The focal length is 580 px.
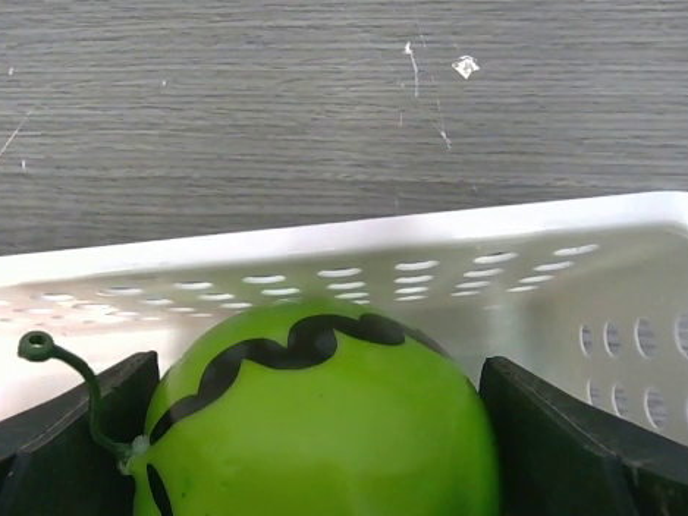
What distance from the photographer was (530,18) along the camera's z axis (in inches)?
7.59

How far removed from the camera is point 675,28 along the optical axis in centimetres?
18.9

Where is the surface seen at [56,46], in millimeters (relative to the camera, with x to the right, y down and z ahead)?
(-102, -75, 205)

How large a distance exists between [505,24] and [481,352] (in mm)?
106

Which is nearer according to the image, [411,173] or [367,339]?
[367,339]

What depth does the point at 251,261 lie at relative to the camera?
103mm

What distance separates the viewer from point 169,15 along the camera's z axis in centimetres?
20.3

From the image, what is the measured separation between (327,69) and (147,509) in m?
0.147

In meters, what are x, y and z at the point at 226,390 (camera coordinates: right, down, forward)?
(-0.021, 0.023, 0.099)

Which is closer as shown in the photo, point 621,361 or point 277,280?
point 277,280

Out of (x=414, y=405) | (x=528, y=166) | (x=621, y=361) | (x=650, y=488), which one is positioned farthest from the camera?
(x=528, y=166)

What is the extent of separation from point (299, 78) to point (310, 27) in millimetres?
18

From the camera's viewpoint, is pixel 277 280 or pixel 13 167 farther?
pixel 13 167

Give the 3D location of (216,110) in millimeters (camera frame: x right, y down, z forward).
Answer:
(-43, -49, 196)

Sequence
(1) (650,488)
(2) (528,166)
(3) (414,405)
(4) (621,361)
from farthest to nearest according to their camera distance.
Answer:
(2) (528,166) → (4) (621,361) → (3) (414,405) → (1) (650,488)

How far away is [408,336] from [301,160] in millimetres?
94

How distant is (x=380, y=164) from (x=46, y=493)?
136 mm

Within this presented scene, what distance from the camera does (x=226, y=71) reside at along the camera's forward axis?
7.79 inches

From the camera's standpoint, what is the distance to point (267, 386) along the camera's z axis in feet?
0.324

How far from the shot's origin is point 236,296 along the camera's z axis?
0.133 m

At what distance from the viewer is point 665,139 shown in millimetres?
183

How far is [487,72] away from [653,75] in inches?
2.01

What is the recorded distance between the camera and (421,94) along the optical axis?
0.191 metres
